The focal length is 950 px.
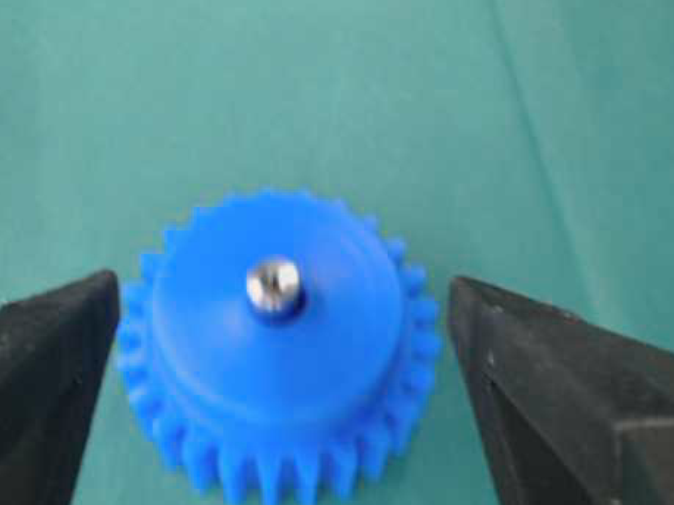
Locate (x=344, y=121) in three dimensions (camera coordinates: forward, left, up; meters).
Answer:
(0.300, -0.002, 0.041)

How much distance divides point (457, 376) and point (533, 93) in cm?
10.2

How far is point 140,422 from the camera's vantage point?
8.93 inches

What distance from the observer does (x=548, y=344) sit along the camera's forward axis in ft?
0.390

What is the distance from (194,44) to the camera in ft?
1.025

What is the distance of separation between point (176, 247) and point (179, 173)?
6.6cm

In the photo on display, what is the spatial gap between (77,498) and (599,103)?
7.77 inches

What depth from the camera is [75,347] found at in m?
0.127

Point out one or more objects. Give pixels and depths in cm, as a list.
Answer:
- shaft (275, 282): 21.5 cm

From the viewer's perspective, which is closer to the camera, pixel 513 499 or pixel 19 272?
pixel 513 499

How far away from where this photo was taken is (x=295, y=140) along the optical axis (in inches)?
11.65

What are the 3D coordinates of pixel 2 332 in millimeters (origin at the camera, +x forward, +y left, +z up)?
(116, 42, -10)

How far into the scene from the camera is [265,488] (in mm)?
223

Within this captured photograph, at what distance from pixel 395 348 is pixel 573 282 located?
0.265ft

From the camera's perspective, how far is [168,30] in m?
0.315

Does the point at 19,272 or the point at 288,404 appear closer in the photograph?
the point at 288,404

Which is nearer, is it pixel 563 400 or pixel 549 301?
pixel 563 400

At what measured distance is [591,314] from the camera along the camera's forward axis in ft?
0.890
